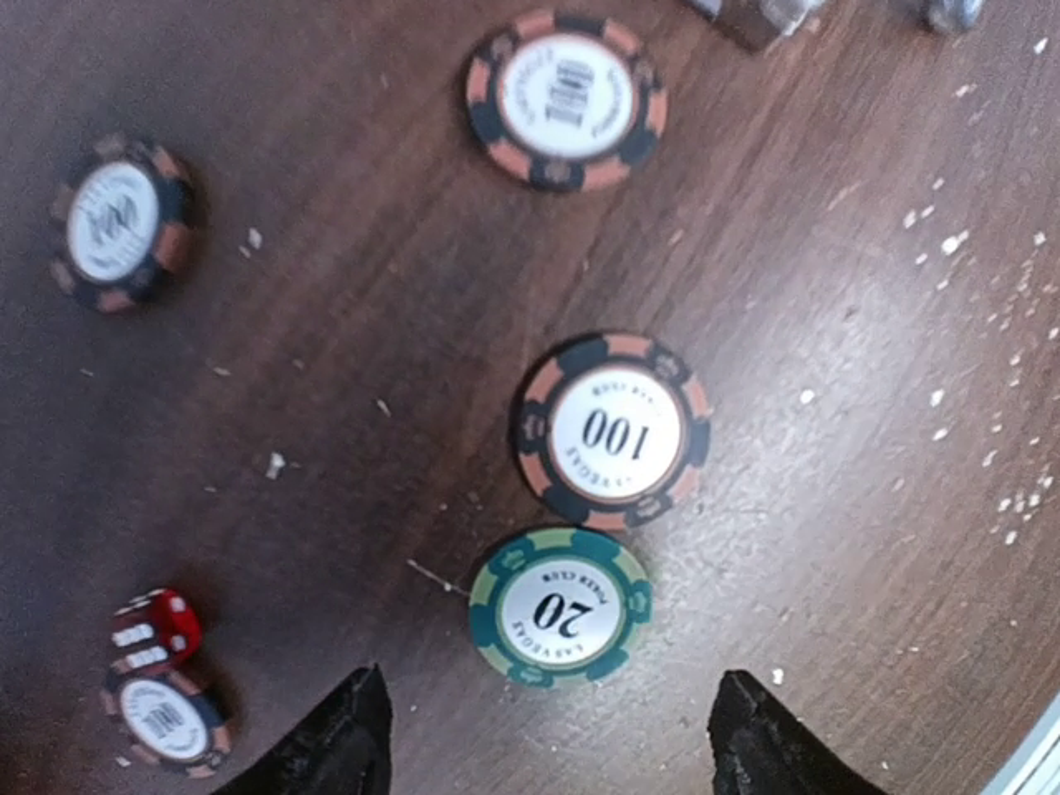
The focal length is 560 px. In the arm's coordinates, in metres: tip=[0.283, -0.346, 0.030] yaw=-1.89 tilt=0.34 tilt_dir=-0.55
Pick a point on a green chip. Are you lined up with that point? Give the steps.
Green chip: pixel (560, 600)
Spot straight below the gripper: (542, 644)
Gap right in the image ~ 0.004 m
Gap up in the image ~ 0.011 m
Image right, in the arm's axes = (cos(yaw), sin(yaw)) = (cos(-1.89), sin(-1.89)) = (-0.314, -0.949)
Image up, in the arm's axes = (-sin(yaw), cos(yaw)) = (0.949, -0.314)
Move = gap right * image right + gap up * image up = 0.004 * (-0.314, -0.949) + 0.011 * (0.949, -0.314) = (0.009, -0.007) m
Target = tip + move = (0.283, -0.346) + (0.009, -0.007) = (0.292, -0.353) m
Length of the move = sqrt(0.009**2 + (-0.007)**2) = 0.011 m
Lined up (within 0.02 m)? 0.011 < 0.02, so yes
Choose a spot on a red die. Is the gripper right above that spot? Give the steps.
Red die: pixel (156, 630)
Spot straight below the gripper: (542, 644)
Gap right in the image ~ -0.088 m
Gap up in the image ~ 0.004 m
Image right, in the arm's axes = (cos(yaw), sin(yaw)) = (cos(-1.89), sin(-1.89)) = (-0.314, -0.949)
Image up, in the arm's axes = (-sin(yaw), cos(yaw)) = (0.949, -0.314)
Move = gap right * image right + gap up * image up = -0.088 * (-0.314, -0.949) + 0.004 * (0.949, -0.314) = (0.031, 0.082) m
Target = tip + move = (0.283, -0.346) + (0.031, 0.082) = (0.314, -0.264) m
Length of the move = sqrt(0.031**2 + 0.082**2) = 0.088 m
Lined up (within 0.02 m)? 0.088 >= 0.02, so no
